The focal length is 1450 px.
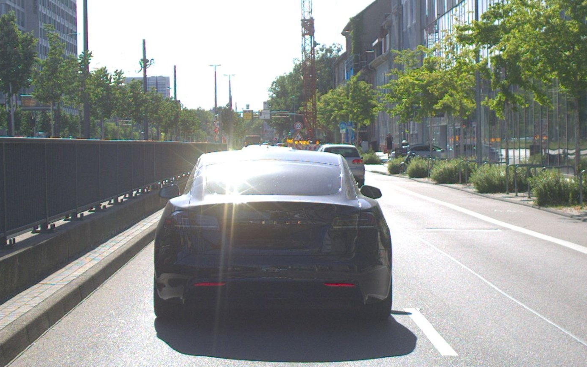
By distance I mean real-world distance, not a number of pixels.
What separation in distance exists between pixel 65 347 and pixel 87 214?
752 cm

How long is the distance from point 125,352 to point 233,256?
114cm

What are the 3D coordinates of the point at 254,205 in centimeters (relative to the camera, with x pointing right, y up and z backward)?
(-30, -17, -1110)

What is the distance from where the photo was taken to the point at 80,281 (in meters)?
13.8

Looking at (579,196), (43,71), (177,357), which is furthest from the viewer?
(43,71)

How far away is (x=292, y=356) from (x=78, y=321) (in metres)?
2.51

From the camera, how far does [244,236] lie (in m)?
10.9

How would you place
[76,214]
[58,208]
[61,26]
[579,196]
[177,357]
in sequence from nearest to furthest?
1. [177,357]
2. [58,208]
3. [76,214]
4. [579,196]
5. [61,26]

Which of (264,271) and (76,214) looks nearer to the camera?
(264,271)

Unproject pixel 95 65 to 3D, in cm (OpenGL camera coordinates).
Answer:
(-1012, 600, -7415)

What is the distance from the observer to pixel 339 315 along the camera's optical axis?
11295mm

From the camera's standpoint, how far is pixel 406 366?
32.1 ft

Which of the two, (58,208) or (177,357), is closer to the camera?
(177,357)

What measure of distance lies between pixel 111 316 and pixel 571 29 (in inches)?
918

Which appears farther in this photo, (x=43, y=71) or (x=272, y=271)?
(x=43, y=71)

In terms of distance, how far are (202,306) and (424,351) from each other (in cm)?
174

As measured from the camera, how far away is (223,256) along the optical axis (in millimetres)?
10858

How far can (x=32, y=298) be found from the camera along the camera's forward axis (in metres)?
12.1

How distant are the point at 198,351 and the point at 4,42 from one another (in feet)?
149

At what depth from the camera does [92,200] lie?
18.5 metres

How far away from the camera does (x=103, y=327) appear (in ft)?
38.1

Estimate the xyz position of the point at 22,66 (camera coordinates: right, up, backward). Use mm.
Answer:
(-10059, 4309, -53837)

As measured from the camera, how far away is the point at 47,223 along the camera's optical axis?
15325mm
